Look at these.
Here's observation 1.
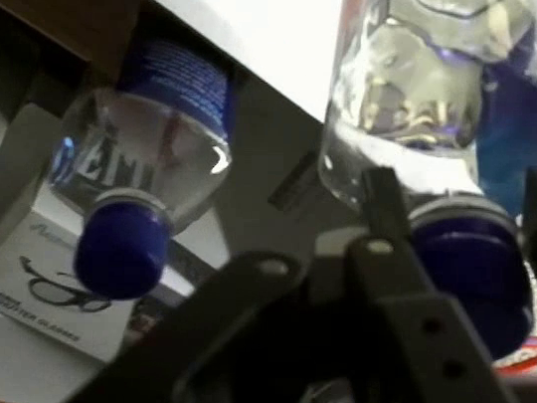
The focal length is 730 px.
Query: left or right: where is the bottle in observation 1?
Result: left
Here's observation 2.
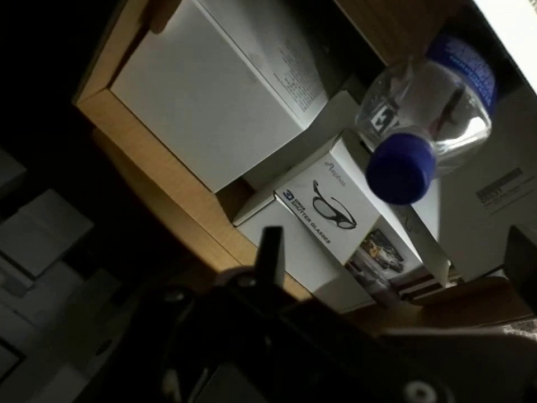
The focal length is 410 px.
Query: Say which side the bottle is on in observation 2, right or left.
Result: right
